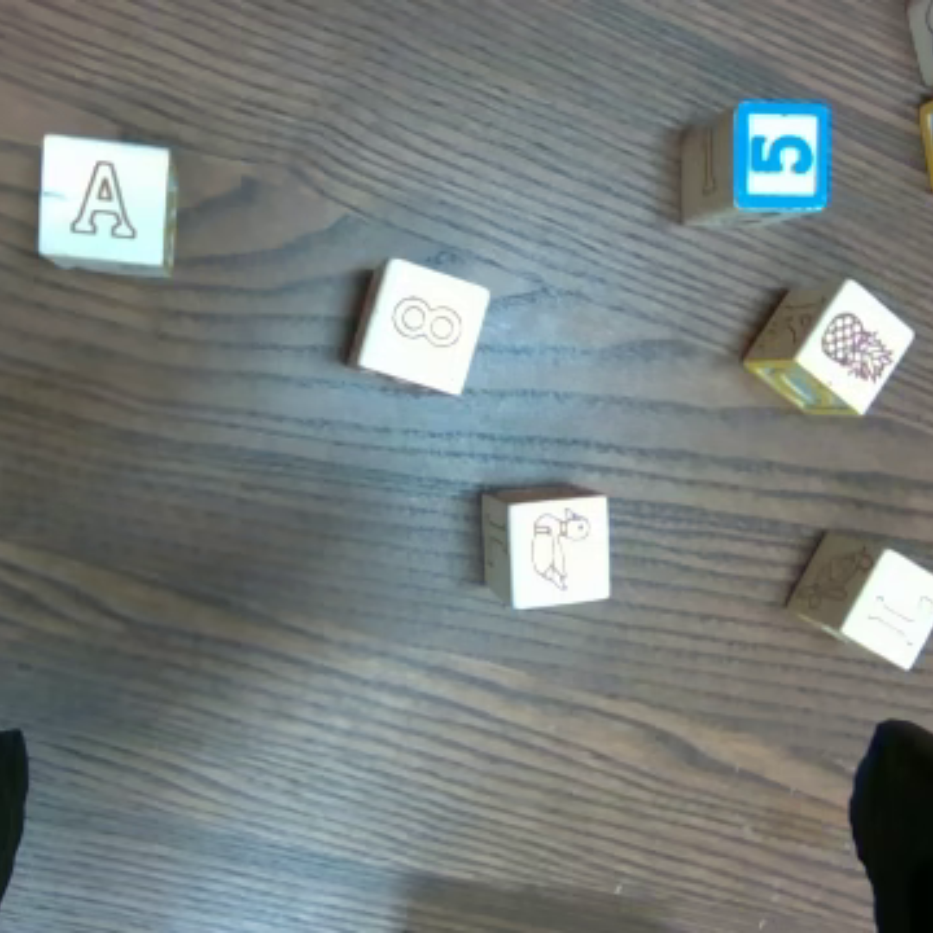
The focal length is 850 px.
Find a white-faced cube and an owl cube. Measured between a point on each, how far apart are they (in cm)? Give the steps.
White-faced cube: at (110, 180), depth ≈ 20.8 cm
Owl cube: at (830, 348), depth ≈ 25.0 cm
Difference in the image plane ≈ 20.3 cm
Depth difference = 25.0 − 20.8 = 4.2 cm
Straight-line distance = √(difference in the image plane² + depth difference²) = √(20.3² + 4.2²) = 20.7 cm
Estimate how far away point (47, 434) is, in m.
0.239
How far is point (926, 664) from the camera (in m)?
0.303
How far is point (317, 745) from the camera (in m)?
0.263
